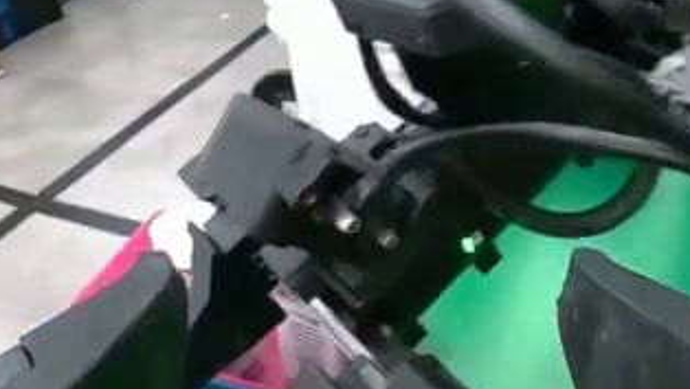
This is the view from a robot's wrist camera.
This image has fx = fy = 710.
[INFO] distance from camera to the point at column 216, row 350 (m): 0.278
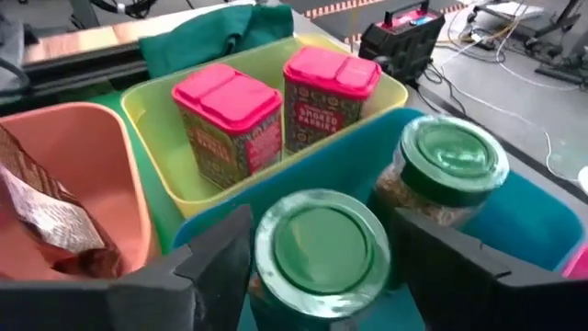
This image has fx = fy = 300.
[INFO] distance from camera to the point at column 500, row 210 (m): 0.190
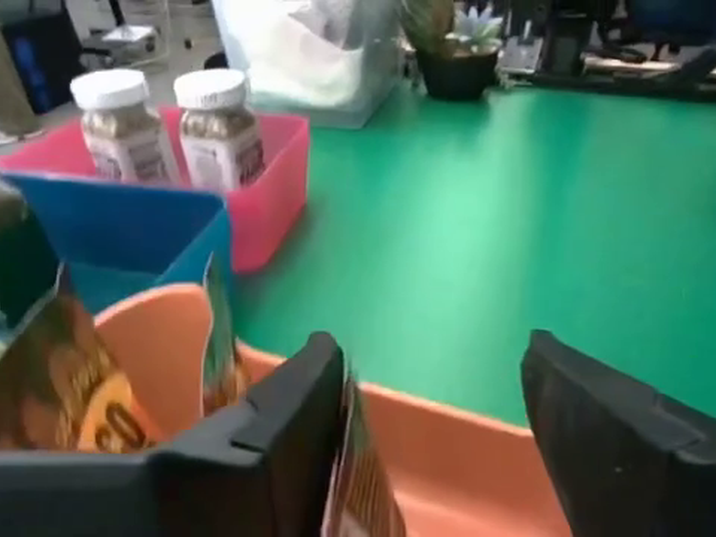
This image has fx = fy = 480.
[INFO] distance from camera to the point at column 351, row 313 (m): 0.321
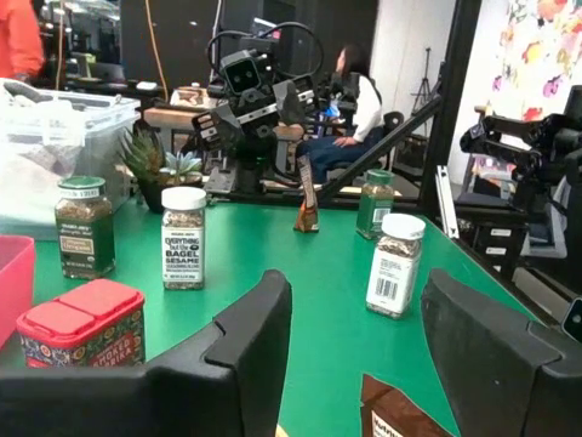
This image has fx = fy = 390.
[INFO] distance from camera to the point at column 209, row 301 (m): 0.448
